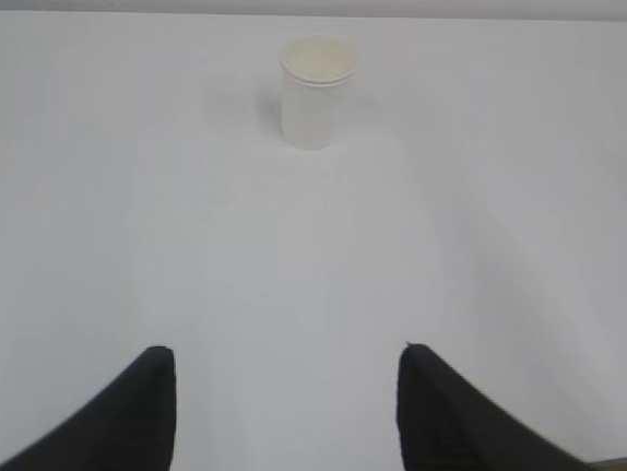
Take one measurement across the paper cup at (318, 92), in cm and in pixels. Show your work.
Actual size ≈ 10.0 cm
Edge pixels: (318, 36), (318, 148)
Apparent size = 148 - 36 = 112 px
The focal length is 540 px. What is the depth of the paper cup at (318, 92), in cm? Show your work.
Distance from the camera = focal length · actual size / apparent size = 540 · 10.0 / 112 = 48.2 cm
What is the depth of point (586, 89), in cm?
63.3
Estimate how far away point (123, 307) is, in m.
0.396
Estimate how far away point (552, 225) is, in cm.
49.1
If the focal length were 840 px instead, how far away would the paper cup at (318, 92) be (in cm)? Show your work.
Distance from the camera = focal length · actual size / apparent size = 840 · 10.0 / 112 = 75.0 cm
